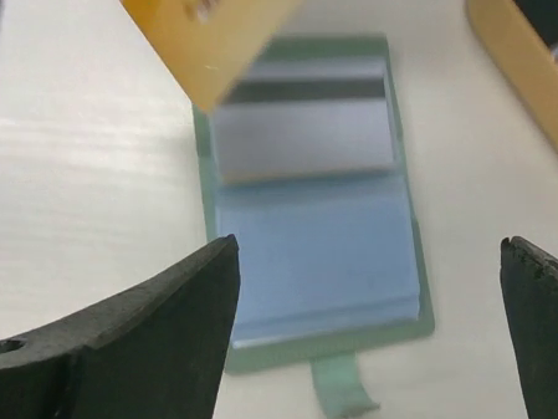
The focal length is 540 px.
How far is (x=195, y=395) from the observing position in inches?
4.64

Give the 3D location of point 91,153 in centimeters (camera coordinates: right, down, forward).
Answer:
(-8.4, -2.6, 26.4)

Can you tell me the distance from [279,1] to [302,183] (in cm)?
11.7

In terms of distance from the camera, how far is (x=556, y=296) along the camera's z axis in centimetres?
9.7

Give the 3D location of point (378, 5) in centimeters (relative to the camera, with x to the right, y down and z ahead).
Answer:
(5.6, -11.4, 29.1)

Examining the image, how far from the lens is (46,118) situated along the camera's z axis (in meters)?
0.265

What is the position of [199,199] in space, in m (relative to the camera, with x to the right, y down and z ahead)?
(-0.036, -0.005, 0.264)

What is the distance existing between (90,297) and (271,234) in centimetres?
8.2

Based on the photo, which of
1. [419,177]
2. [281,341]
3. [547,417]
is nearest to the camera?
[547,417]

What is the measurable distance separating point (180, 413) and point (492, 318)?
0.669ft

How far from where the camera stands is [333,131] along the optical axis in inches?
10.47

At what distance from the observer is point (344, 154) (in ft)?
0.867

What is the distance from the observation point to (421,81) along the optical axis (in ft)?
0.939

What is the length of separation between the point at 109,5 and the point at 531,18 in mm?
221

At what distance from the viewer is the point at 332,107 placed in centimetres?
26.8

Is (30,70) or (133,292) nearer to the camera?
(133,292)

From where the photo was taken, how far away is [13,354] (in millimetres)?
77

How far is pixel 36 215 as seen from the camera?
0.844ft

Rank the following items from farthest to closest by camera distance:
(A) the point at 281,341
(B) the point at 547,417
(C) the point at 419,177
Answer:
1. (C) the point at 419,177
2. (A) the point at 281,341
3. (B) the point at 547,417

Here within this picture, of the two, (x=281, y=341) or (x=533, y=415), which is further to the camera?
(x=281, y=341)

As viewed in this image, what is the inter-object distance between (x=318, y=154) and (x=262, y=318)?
0.082 m

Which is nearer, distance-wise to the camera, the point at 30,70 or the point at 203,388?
the point at 203,388
